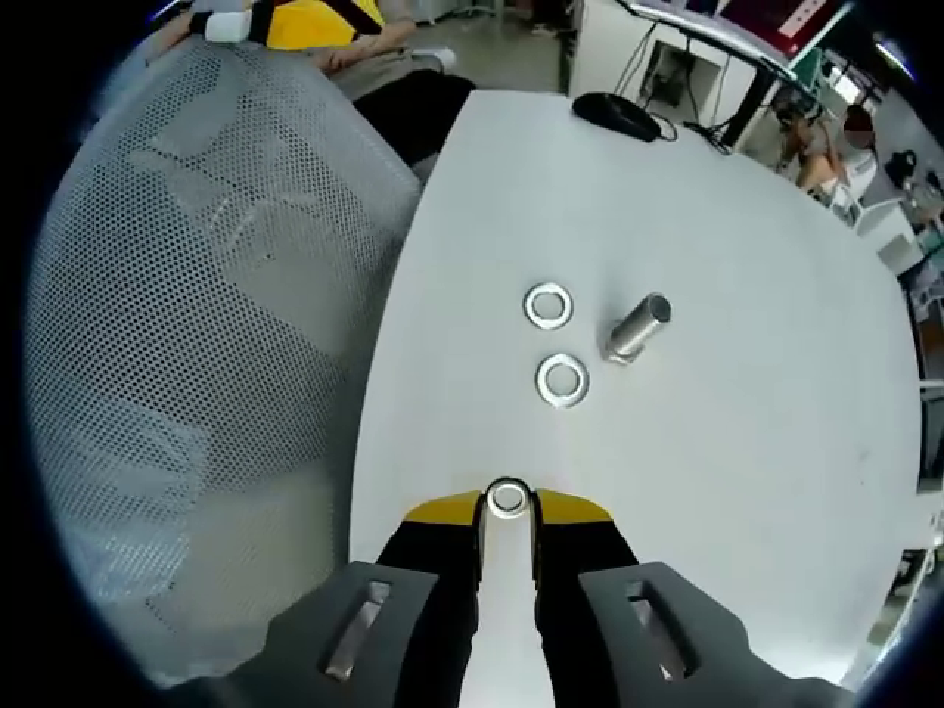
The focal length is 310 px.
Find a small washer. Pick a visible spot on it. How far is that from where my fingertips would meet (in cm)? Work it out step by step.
Where the fingertips would meet: pixel (519, 481), depth ≈ 12.8 cm
Small washer: pixel (549, 288), depth ≈ 22.5 cm
Ahead = object depth - fingertip depth = 22.5 - 12.8 = 9.7 cm
Right of the fingertips ≈ 3.0 cm
Down from the fingertips ≈ -10.4 cm
Distance = sqrt(ahead^2 + right^2 + down^2) = sqrt(9.7^2 + 3.0^2 + (-10.4)^2) = 14.5 cm
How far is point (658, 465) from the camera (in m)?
0.188
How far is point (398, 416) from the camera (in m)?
0.204
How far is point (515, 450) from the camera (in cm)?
19.6
